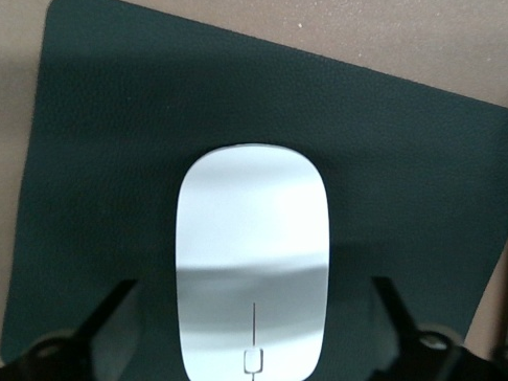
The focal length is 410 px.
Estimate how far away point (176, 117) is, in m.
0.156
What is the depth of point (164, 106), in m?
0.155
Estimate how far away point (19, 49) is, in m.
0.144
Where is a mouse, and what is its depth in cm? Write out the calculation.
Pixel: (252, 261)
Endpoints: (176, 262), (328, 262)
Apparent span = 328 − 176 = 152 px
Physical span ≈ 5.7 cm
Depth = focal length × physical span ÷ apparent span = 410 × 5.7 ÷ 152 = 15.4 cm
